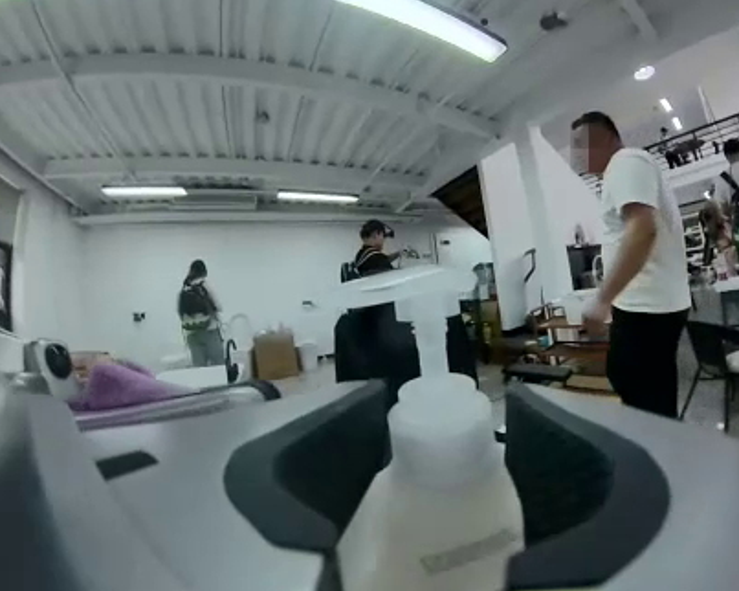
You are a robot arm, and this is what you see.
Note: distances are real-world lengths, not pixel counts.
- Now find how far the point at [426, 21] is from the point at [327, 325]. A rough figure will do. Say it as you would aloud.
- sixteen feet
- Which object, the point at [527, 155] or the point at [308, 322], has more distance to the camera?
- the point at [308, 322]
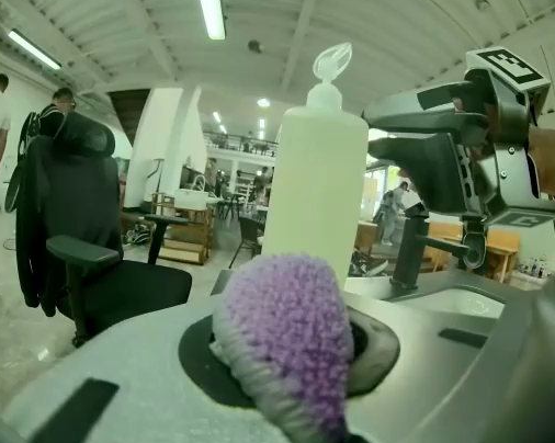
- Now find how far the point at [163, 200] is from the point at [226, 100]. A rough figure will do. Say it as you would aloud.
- eleven feet
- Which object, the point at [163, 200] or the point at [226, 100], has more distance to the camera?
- the point at [226, 100]
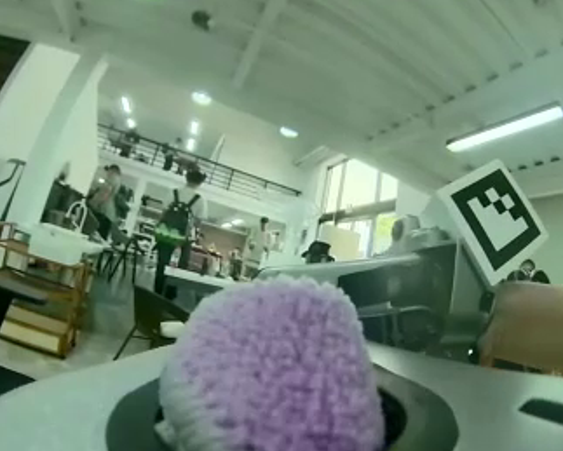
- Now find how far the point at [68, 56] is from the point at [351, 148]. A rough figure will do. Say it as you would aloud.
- thirteen feet
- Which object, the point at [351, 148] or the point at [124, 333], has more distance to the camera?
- the point at [351, 148]
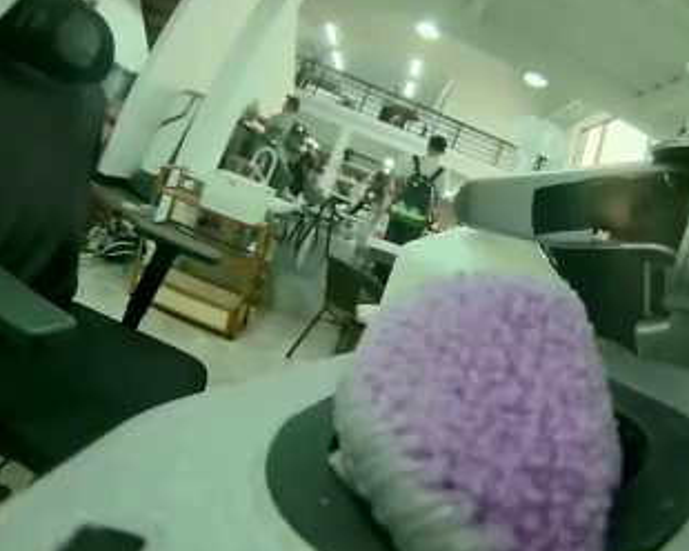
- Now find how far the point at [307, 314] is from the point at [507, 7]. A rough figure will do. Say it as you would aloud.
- ten feet
